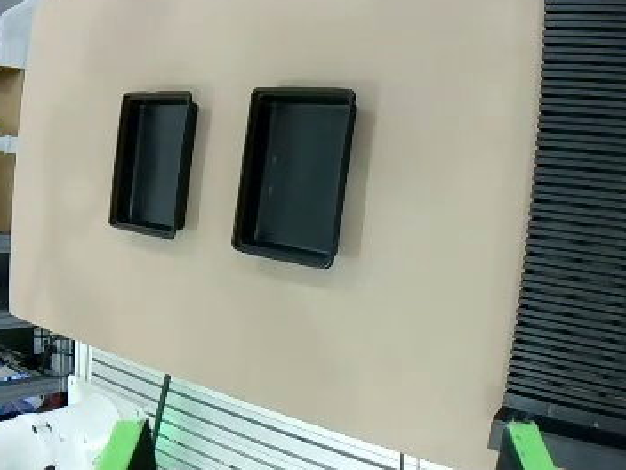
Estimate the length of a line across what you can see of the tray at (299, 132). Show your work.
True size: about 19.1 cm
Opposite edges: (282, 261), (305, 88)
Size in the image = sqrt((305 - 282)^2 + (261 - 88)^2) = 175 px
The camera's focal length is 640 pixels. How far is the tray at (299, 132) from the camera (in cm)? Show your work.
Distance = focal length * true size / size in the image = 640 * 19.1 / 175 = 69.9 cm
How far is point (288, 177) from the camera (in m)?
0.722
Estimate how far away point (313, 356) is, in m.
0.712
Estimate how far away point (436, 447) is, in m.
0.627
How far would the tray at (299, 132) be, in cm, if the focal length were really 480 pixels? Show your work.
Distance = focal length * true size / size in the image = 480 * 19.1 / 175 = 52.4 cm
